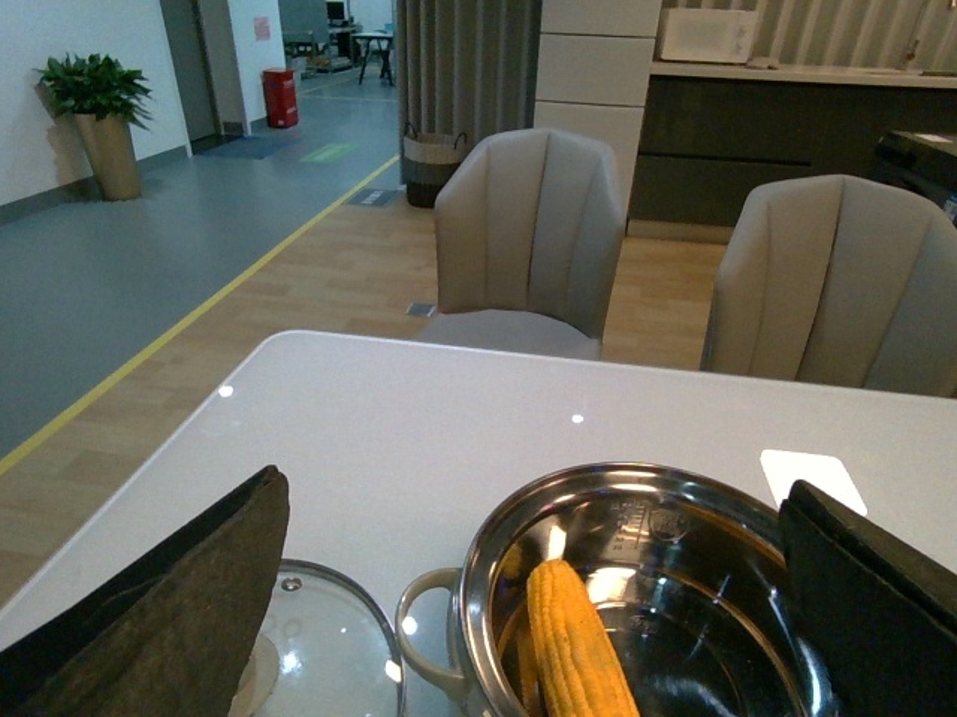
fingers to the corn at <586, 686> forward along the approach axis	108 mm
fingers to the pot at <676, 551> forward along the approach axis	218 mm
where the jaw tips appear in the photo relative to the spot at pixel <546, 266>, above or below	below
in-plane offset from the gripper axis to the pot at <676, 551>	right 131 mm, down 250 mm
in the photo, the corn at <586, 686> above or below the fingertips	below
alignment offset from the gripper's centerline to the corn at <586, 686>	right 49 mm, down 231 mm
